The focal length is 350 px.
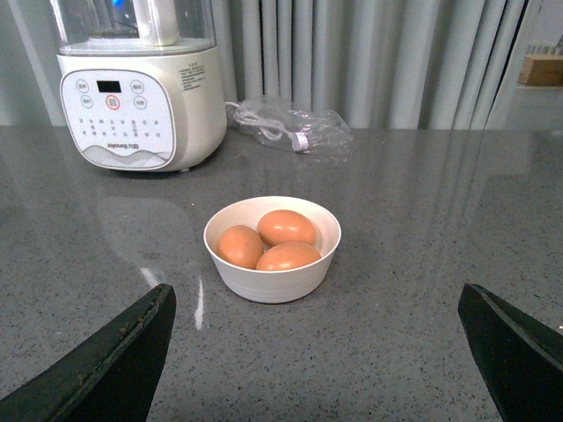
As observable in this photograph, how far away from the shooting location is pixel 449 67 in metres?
0.662

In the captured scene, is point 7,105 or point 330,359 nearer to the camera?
point 330,359

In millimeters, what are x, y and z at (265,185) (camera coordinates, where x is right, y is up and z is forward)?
(-24, 43, 491)

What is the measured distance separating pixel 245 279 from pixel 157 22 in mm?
349

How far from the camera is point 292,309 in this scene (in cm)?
28.7

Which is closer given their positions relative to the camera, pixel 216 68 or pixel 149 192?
pixel 149 192

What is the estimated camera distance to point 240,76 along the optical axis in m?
0.695

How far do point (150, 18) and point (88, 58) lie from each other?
91mm

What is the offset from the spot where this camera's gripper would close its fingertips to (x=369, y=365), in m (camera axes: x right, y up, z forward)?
(0.053, -0.082, 0.142)

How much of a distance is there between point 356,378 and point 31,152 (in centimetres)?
66.3

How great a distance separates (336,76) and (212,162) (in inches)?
12.56

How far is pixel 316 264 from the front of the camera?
0.270 meters

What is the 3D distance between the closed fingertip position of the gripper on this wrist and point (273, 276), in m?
0.164

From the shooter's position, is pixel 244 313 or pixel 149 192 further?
pixel 149 192

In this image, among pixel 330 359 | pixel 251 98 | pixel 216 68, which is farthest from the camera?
pixel 251 98

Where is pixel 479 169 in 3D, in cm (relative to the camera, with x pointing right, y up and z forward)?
(30.4, 7.1, 53.5)

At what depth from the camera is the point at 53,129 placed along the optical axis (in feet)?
2.407

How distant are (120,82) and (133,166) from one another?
111mm

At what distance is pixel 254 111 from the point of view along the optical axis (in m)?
0.681

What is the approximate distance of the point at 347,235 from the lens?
0.382 meters

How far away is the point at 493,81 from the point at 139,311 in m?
0.772

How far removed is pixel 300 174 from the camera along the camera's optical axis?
52.3 centimetres

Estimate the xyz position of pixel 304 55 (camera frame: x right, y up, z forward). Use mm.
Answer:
(42, 299, 652)

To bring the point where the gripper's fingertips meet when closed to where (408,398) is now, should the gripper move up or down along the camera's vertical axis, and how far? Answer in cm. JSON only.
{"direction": "down", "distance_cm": 9.4}

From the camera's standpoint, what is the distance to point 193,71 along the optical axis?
0.455 meters

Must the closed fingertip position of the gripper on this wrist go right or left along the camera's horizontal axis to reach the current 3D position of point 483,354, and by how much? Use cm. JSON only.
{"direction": "right", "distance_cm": 4.4}

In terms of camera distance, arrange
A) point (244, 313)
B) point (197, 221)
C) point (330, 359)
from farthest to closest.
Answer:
1. point (197, 221)
2. point (244, 313)
3. point (330, 359)
